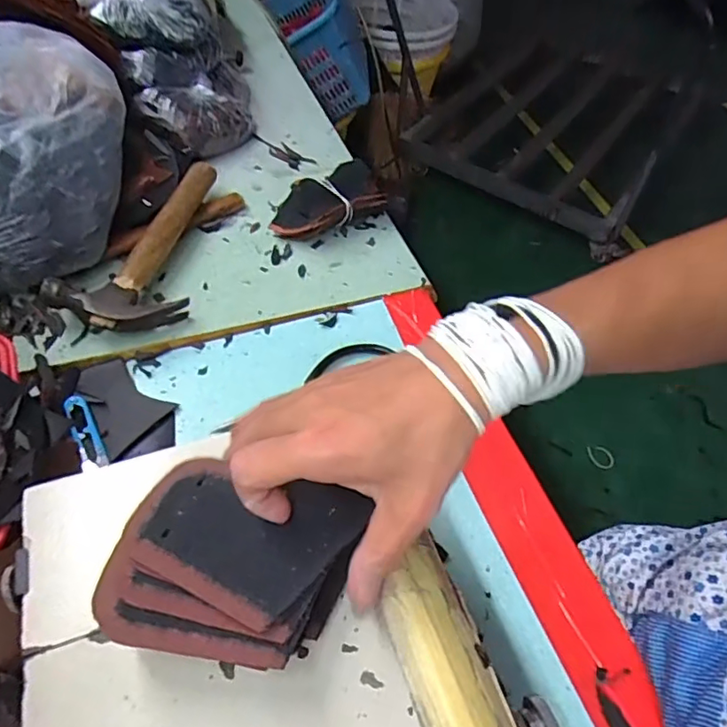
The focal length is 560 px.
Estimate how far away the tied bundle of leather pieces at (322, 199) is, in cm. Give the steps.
Opposite edges: (270, 227), (382, 185)
True size ≈ 14.8 cm
Size in the image = √((382 - 270)² + (227 - 185)²) = 120 px
Depth = focal length × true size / size in the image = 560 × 14.8 / 120 = 69.1 cm
